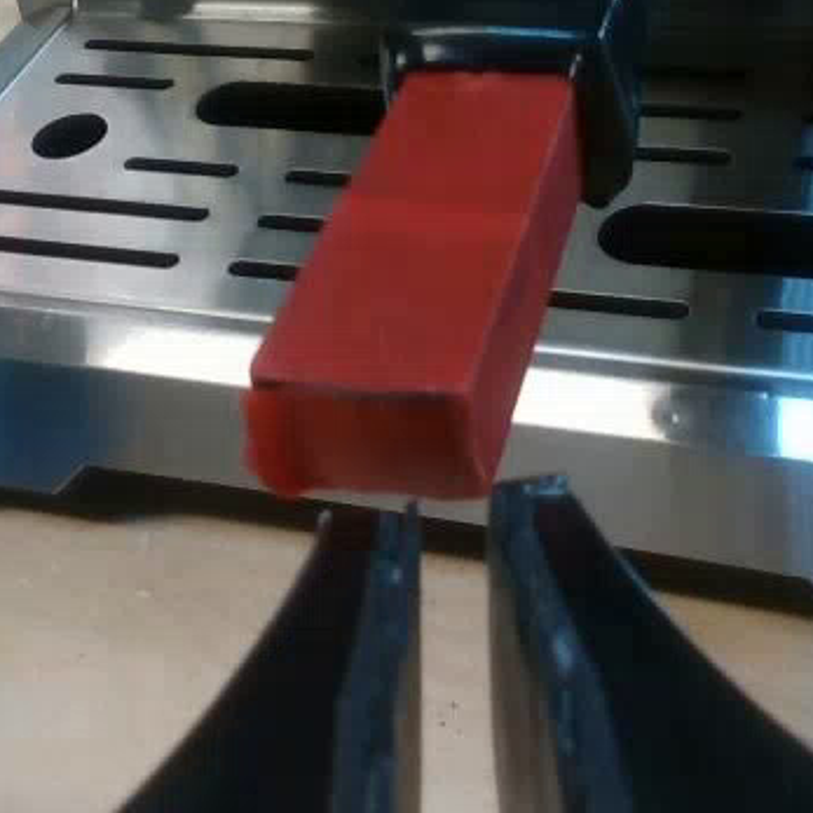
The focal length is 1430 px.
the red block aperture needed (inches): 0.9
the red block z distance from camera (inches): 4.9
